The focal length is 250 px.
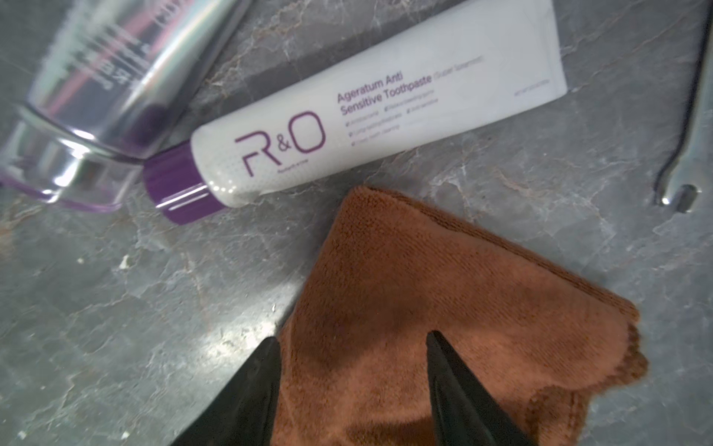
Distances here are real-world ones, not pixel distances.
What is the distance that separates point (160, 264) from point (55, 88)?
7.1cm

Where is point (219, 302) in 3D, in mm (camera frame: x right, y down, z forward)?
(-66, 40, 125)

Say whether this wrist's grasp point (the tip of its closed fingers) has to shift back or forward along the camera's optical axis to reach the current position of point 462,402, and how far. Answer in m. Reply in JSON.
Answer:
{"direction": "back", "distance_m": 0.027}

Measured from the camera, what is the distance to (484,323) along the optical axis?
0.388ft

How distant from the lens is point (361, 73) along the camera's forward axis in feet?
0.303

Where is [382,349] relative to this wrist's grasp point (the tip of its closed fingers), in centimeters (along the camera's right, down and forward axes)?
(1.5, 1.0, 2.8)

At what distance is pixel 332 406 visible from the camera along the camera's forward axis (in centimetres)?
12.5

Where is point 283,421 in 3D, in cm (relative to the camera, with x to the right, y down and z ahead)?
(-3.4, 9.4, 12.4)

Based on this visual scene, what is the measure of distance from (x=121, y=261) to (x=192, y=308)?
38mm

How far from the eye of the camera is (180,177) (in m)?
0.091

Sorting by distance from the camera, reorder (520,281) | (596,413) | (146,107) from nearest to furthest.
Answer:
1. (146,107)
2. (520,281)
3. (596,413)

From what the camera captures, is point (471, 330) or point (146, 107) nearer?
point (146, 107)

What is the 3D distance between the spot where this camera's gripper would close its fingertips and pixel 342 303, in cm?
2.8

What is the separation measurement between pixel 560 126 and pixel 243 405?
0.539 feet

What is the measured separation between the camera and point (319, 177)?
0.343 feet

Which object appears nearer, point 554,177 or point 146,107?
point 146,107

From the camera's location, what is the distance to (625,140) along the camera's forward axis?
12.2cm

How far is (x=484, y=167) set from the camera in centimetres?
11.9

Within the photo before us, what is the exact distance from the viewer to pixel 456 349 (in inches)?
4.89

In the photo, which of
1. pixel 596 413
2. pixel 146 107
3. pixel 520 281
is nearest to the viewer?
pixel 146 107

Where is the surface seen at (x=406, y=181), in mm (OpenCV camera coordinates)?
(26, -16, 119)

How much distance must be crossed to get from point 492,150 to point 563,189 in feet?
0.140

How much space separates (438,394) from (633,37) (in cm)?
17.0

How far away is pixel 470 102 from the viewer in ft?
0.317

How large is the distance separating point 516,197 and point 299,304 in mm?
118

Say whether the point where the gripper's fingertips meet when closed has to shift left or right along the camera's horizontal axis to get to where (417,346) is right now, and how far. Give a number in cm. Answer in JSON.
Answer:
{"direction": "right", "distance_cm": 3.2}

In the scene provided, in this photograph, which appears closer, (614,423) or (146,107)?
(146,107)
